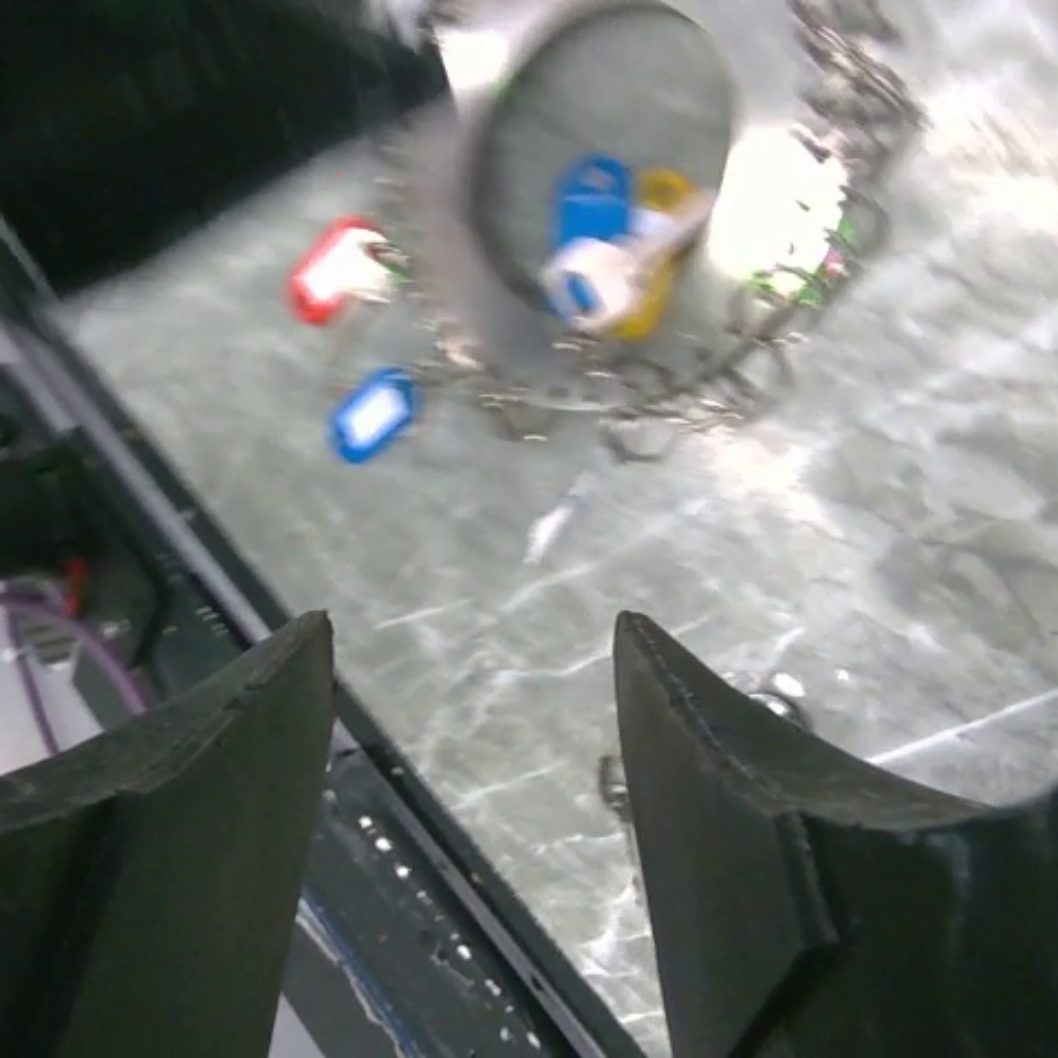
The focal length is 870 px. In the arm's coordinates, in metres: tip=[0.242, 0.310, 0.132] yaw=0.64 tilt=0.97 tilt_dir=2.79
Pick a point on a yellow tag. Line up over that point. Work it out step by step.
Yellow tag: pixel (664, 188)
Where the gripper would land: (749, 553)
Gap right in the image: about -0.026 m
Gap up in the image: about 0.101 m
Image right, in the arm's axes = (cos(yaw), sin(yaw)) = (cos(0.64), sin(0.64)) = (0.802, 0.597)
Image up, in the arm's axes = (-sin(yaw), cos(yaw)) = (-0.597, 0.802)
Move = gap right * image right + gap up * image up = -0.026 * (0.802, 0.597) + 0.101 * (-0.597, 0.802) = (-0.081, 0.065) m
Target = tip + move = (0.242, 0.310) + (-0.081, 0.065) = (0.161, 0.375) m
Length of the move = sqrt((-0.081)^2 + 0.065^2) = 0.104 m
Lined up before moving (within 0.02 m)? 0.104 >= 0.02, so no
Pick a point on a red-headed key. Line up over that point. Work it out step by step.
Red-headed key: pixel (336, 274)
Where the gripper would land: (749, 553)
Gap right in the image: about -0.161 m
Gap up in the image: about 0.092 m
Image right, in the arm's axes = (cos(yaw), sin(yaw)) = (cos(0.64), sin(0.64)) = (0.802, 0.597)
Image up, in the arm's axes = (-sin(yaw), cos(yaw)) = (-0.597, 0.802)
Move = gap right * image right + gap up * image up = -0.161 * (0.802, 0.597) + 0.092 * (-0.597, 0.802) = (-0.184, -0.022) m
Target = tip + move = (0.242, 0.310) + (-0.184, -0.022) = (0.058, 0.288) m
Length of the move = sqrt((-0.184)^2 + (-0.022)^2) = 0.185 m
Lined up before moving (within 0.02 m)? 0.185 >= 0.02, so no
